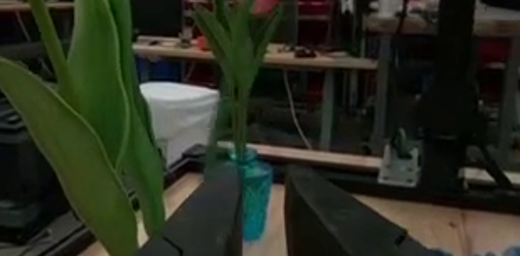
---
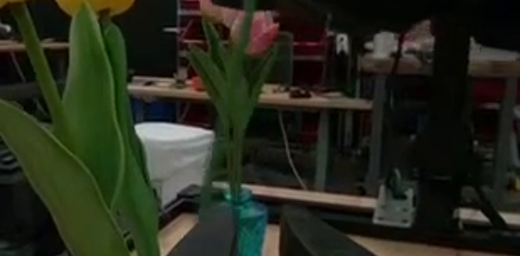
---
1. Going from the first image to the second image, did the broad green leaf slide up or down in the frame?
Down
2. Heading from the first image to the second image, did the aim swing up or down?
Up
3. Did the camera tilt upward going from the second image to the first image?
No
